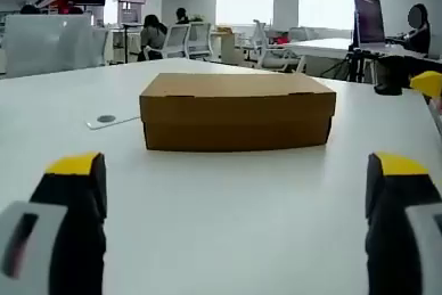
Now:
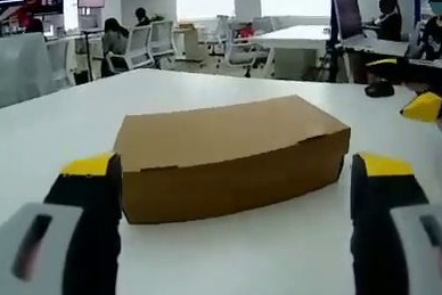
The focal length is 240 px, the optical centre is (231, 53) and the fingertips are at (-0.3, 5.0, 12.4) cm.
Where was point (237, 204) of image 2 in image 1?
[242, 145]
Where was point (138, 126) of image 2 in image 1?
[168, 79]
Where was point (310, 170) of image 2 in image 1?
[302, 124]
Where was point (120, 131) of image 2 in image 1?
[153, 79]
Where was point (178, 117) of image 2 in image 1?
[199, 76]
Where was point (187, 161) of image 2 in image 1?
[202, 94]
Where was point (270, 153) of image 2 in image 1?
[265, 98]
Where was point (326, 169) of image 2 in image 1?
[316, 126]
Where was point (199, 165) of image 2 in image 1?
[210, 98]
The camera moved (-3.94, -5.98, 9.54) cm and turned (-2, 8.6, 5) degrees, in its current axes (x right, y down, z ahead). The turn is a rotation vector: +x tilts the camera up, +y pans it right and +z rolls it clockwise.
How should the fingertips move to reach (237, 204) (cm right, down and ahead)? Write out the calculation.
In image 1: (242, 145)
Lens distortion: too large to triangulate
Depth by eye ≈ 25.1 cm
Right of the camera ≈ 0.7 cm
Down from the camera ≈ 18.5 cm
Offset = (right, down, depth) - fingertips = (0.7, 18.5, 25.1) - (-0.3, 5.0, 12.4) = (1.0, 13.5, 12.7) cm
Between the fingers? no
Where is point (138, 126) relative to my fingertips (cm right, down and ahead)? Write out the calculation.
In image 1: (168, 79)
Lens distortion: too large to triangulate
Depth by eye ≈ 30.9 cm
Right of the camera ≈ -13.2 cm
Down from the camera ≈ 10.4 cm
Offset = (right, down, depth) - fingertips = (-13.2, 10.4, 30.9) - (-0.3, 5.0, 12.4) = (-12.9, 5.4, 18.5) cm
Between the fingers? no
